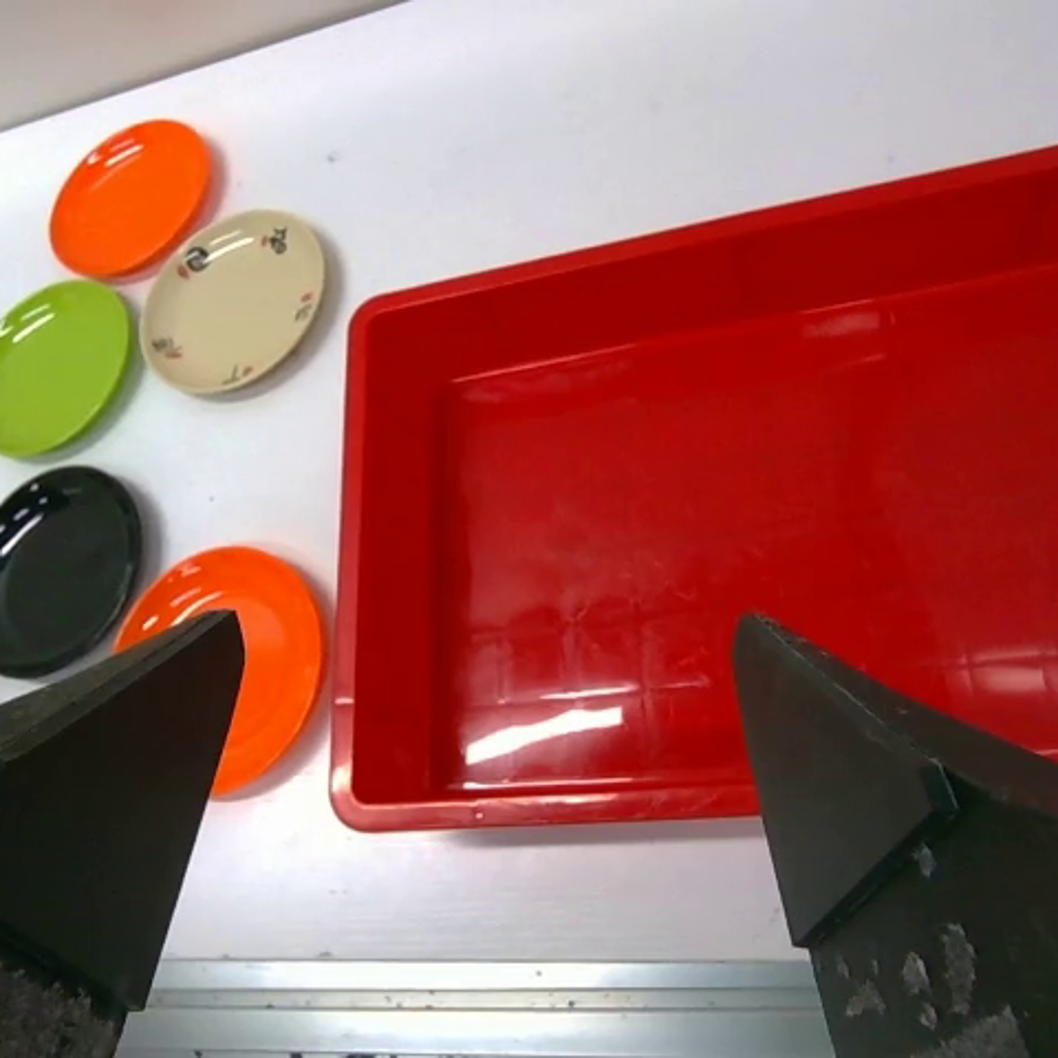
Q: Where, right or left, would the black plate @ column 51, row 560 be in a left-right mirrored copy of the picture?
A: Right
Q: Which half of the frame is the worse place to drop a tool that must not touch the glossy cream round shallow plate @ column 234, row 298, left or right?
A: Left
